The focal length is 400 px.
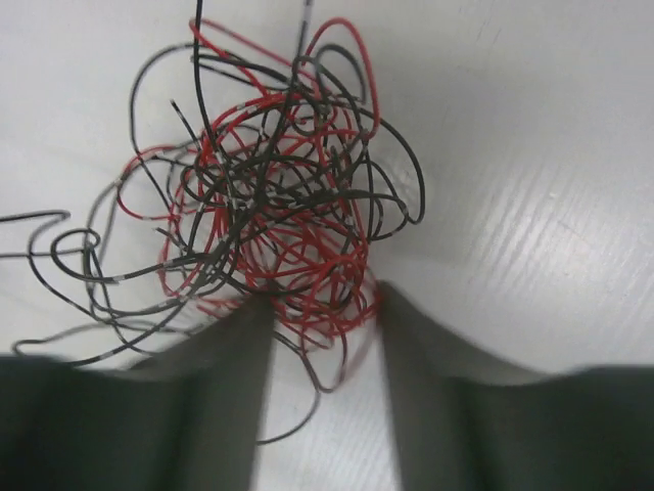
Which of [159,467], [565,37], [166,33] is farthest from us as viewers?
[166,33]

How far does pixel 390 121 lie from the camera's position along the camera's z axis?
16.5cm

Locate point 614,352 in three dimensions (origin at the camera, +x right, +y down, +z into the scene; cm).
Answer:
(11.2, 4.3, 15.7)

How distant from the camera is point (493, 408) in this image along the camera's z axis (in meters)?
0.048

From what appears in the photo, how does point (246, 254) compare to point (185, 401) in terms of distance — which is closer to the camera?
point (185, 401)

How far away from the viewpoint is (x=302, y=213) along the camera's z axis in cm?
15.4

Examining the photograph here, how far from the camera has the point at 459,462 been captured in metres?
0.066

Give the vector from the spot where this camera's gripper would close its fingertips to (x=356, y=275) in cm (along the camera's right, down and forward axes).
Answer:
(1.1, -0.5, 0.8)

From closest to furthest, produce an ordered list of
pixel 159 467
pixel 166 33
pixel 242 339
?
pixel 159 467 < pixel 242 339 < pixel 166 33

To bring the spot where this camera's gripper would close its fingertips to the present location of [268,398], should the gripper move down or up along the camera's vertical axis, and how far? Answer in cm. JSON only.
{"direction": "down", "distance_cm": 5.8}

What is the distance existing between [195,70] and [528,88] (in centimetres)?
14.0

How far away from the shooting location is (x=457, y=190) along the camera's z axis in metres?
0.162

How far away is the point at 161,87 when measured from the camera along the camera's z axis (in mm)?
186

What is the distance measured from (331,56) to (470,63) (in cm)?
5.6

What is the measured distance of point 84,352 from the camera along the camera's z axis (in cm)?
21.9

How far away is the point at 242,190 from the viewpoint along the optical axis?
6.08 inches

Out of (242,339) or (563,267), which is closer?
(242,339)

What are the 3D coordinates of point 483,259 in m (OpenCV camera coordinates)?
(0.063, 0.006, 0.164)

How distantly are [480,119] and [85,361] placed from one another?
0.233 m

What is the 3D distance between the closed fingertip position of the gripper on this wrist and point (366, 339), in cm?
4.3

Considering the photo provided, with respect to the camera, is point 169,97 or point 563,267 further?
point 169,97

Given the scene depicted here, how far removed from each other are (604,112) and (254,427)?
16.2 cm

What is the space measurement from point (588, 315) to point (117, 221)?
0.719 feet

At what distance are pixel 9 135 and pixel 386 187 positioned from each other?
0.201m

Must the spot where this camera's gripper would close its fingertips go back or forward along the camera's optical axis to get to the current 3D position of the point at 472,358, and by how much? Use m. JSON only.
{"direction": "back", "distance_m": 0.068}

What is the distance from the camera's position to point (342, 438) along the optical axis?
19.0 centimetres

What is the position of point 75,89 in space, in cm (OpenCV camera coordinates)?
(-12.7, -7.7, 19.6)
